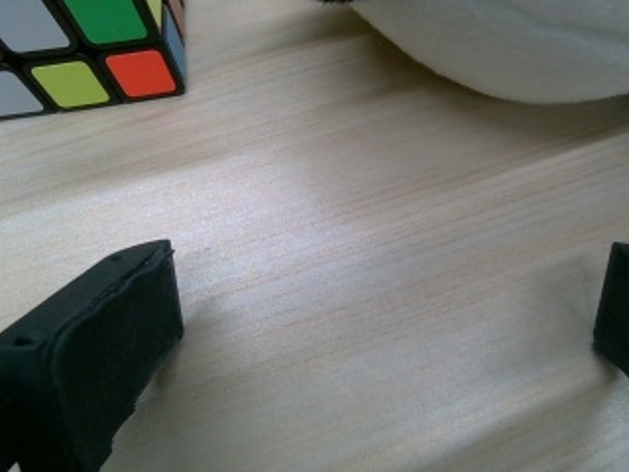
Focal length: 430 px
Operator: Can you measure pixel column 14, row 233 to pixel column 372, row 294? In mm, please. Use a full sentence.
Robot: The actual distance between pixel column 14, row 233 and pixel column 372, row 294 is close to 92 mm.
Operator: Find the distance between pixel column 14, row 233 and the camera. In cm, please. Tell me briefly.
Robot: Pixel column 14, row 233 sits 11.4 cm from the camera.
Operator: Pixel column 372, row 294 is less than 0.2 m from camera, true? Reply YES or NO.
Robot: YES
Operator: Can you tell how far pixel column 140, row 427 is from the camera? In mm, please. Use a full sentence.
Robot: Measured from the camera, pixel column 140, row 427 is 92 mm away.
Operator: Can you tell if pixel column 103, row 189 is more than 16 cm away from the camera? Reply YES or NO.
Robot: NO
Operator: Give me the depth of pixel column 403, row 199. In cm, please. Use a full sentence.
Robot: Pixel column 403, row 199 lies at roughly 11.1 cm from the camera.
